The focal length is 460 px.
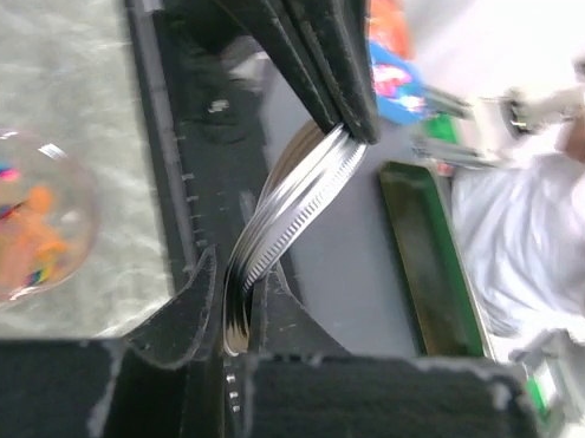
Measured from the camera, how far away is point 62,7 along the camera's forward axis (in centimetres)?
36.8

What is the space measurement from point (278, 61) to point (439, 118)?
2.984ft

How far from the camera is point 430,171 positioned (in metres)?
0.771

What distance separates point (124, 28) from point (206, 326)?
40.3 centimetres

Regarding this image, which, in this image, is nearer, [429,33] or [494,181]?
[494,181]

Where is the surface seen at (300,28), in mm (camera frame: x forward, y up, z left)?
(102, 42, -2)

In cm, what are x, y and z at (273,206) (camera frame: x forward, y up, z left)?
(11.5, 0.3, 0.5)

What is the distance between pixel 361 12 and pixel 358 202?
51.4 cm

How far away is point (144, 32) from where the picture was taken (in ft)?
1.406

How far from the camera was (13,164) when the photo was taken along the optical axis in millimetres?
265

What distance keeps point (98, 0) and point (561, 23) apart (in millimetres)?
1370

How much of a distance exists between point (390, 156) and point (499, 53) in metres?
0.937

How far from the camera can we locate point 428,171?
76.9cm

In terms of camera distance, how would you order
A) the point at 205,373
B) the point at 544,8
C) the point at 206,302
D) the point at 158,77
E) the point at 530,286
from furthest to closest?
the point at 544,8 > the point at 530,286 > the point at 158,77 > the point at 206,302 > the point at 205,373

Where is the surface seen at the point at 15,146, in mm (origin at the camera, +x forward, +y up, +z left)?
(274, 45, 171)

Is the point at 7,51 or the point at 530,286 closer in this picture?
the point at 7,51

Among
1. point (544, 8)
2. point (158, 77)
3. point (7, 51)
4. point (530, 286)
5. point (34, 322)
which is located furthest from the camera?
point (544, 8)

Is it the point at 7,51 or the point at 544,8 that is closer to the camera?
the point at 7,51

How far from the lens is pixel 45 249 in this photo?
10.13 inches

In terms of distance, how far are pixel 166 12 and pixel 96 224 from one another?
9.21 inches

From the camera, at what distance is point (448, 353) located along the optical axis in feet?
2.256

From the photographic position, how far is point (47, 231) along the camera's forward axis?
26.6cm

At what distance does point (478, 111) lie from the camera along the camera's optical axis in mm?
1009
